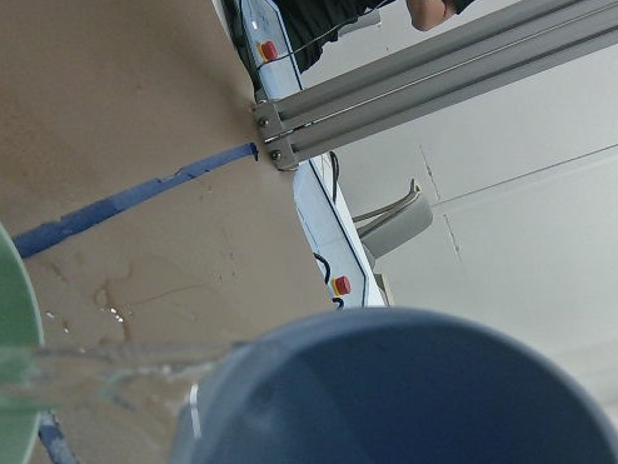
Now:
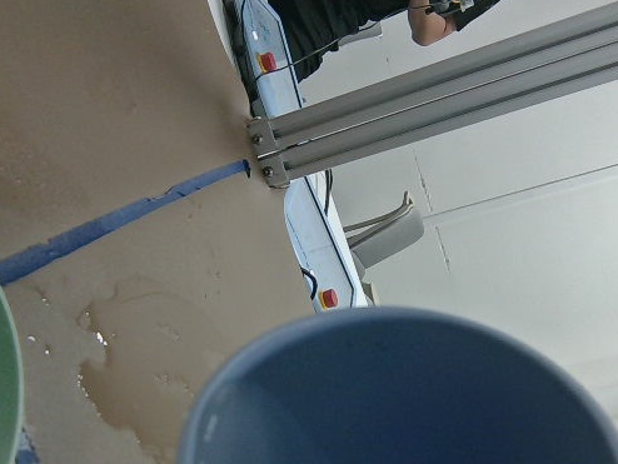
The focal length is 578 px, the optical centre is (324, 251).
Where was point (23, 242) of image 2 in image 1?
[35, 219]
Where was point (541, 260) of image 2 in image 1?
[551, 243]
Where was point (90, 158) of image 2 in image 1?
[98, 138]
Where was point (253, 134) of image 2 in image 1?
[259, 118]
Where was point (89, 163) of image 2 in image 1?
[97, 142]
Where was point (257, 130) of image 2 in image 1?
[262, 114]
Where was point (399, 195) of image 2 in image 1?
[406, 183]
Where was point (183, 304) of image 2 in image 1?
[198, 284]
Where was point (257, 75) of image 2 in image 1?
[258, 65]
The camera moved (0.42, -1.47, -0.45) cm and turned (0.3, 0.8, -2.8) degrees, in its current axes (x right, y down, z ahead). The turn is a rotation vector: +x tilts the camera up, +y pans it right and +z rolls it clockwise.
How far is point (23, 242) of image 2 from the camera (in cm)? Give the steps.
In image 1: (35, 219)
Lens distortion: small
With the camera's turn undone = (35, 219) rotated by (-0.3, -0.8, 2.8) degrees = (27, 207)
Shift in y = 207 - 242 = -35 px
Pixels from centre = 207 - 251 = -44 px
Depth = (focal length * move down - pixels from centre * move ahead) / shift = (578 * (-1.47) - (-44) * (-0.45)) / (-35) = (-849.66 - 19.8) / (-35) = -869.46 / (-35) = 24.8 cm
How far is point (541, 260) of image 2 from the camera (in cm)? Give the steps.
In image 1: (551, 243)
Lens distortion: small
With the camera's turn undone = (551, 243) rotated by (-0.3, -0.8, 2.8) degrees = (542, 257)
Shift in y = 257 - 260 = -3 px, too small to triangulate
Estimated depth ~ 248.3 cm
